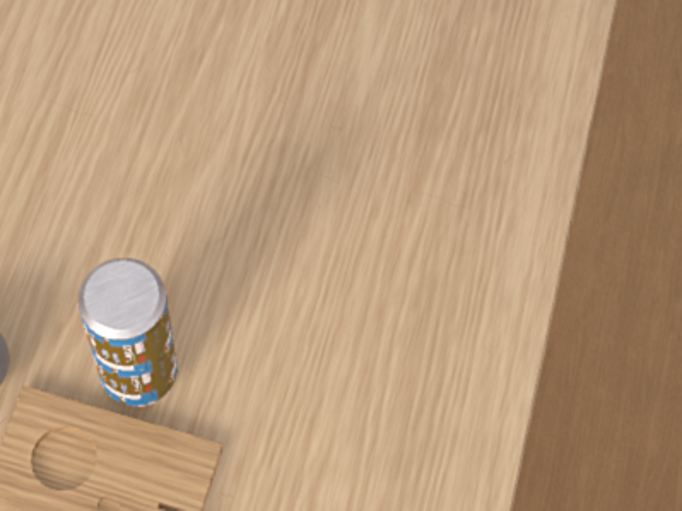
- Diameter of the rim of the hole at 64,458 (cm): 4.3
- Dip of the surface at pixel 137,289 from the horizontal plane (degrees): 0
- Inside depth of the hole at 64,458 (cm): 0.7
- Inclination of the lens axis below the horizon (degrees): 66
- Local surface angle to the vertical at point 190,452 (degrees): 90
